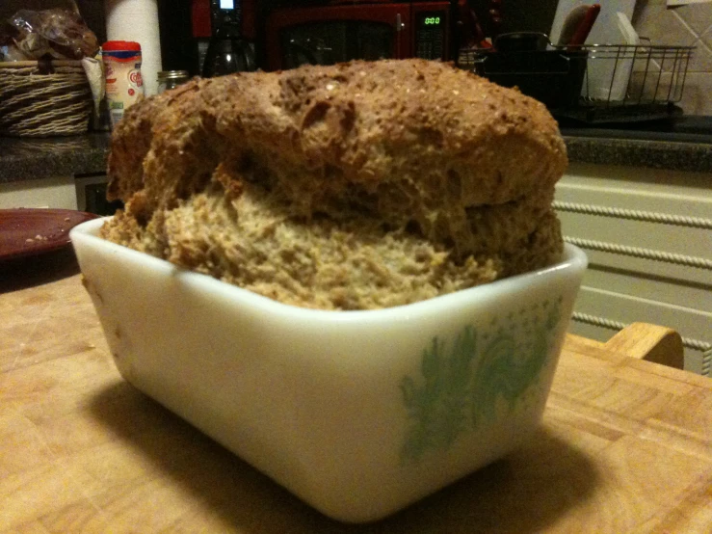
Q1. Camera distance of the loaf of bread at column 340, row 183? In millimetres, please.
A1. About 361 mm

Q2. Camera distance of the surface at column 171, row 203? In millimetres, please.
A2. About 412 mm

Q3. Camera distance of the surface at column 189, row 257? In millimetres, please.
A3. About 379 mm

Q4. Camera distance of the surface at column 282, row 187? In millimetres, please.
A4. About 379 mm

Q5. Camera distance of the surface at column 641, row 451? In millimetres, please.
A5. About 410 mm

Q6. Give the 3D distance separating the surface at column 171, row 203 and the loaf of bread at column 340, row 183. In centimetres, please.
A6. About 8.8 cm

